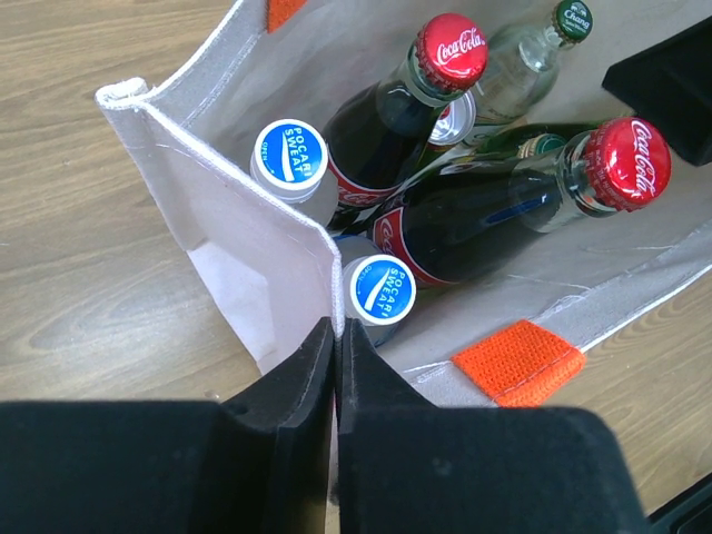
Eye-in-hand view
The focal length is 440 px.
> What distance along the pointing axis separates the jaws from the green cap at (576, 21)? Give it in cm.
In the pointing direction, the distance still to close between the jaws and the green cap at (576, 21) is 21.3 centimetres.
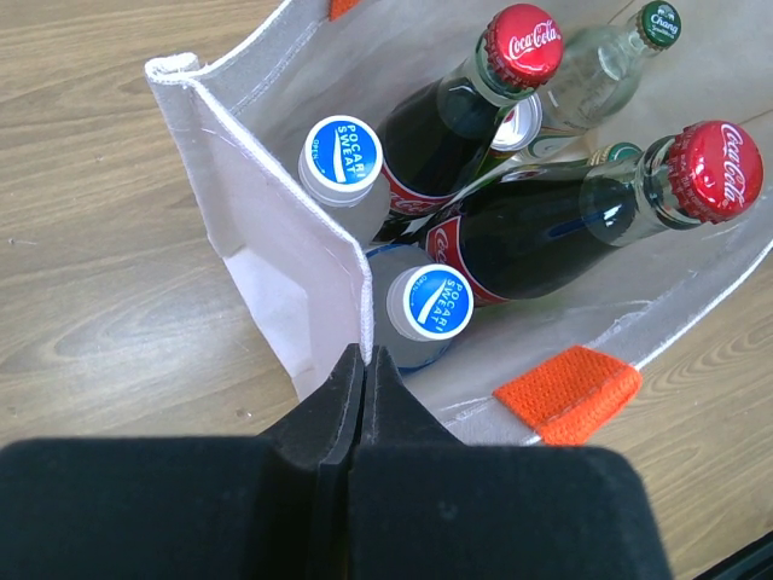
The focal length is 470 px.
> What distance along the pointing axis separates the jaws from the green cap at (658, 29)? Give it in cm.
In the pointing direction, the distance still to close between the jaws and the green cap at (658, 29) is 20.7 centimetres.
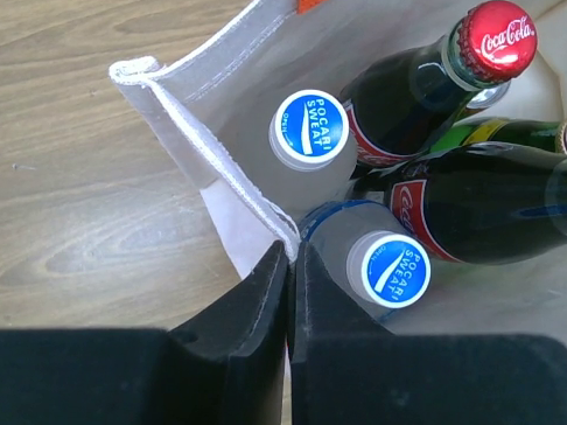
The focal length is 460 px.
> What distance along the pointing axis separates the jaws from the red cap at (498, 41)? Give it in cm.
In the pointing direction, the distance still to close between the jaws and the red cap at (498, 41) is 5.5 centimetres.
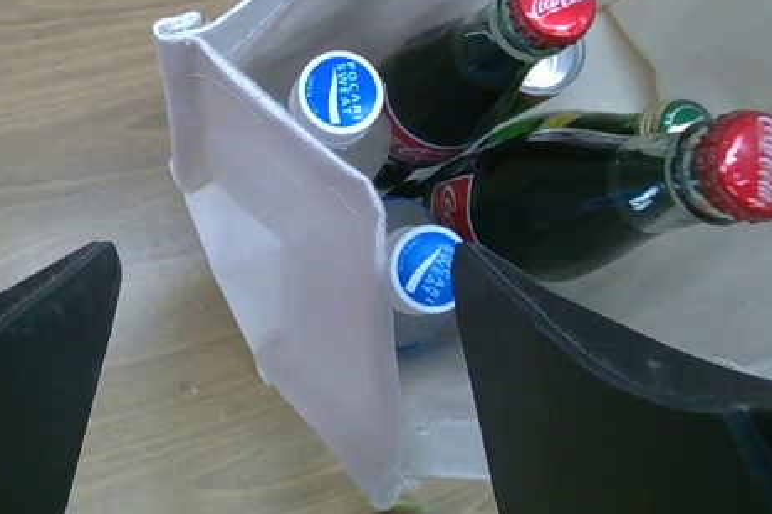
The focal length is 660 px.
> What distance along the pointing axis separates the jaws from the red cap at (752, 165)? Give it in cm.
In the pointing direction, the distance still to close between the jaws and the red cap at (752, 165) is 2.0 centimetres.
